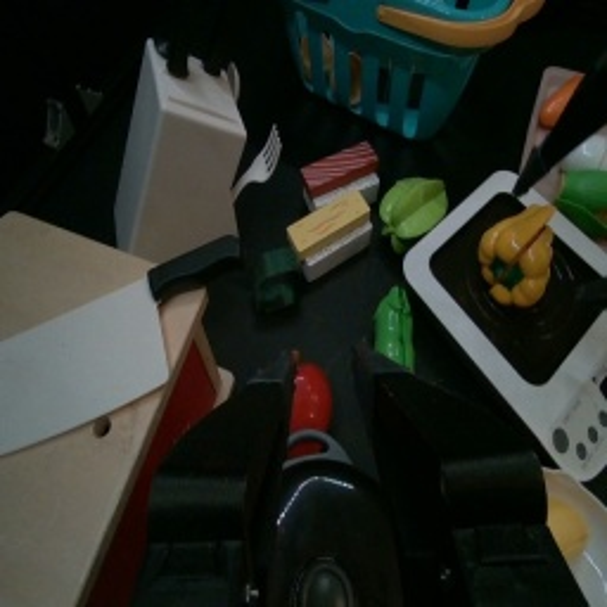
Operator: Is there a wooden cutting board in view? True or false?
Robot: True.
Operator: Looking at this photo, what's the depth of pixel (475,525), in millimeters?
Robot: 70
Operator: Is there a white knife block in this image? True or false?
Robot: True.
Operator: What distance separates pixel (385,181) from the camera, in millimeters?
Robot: 412
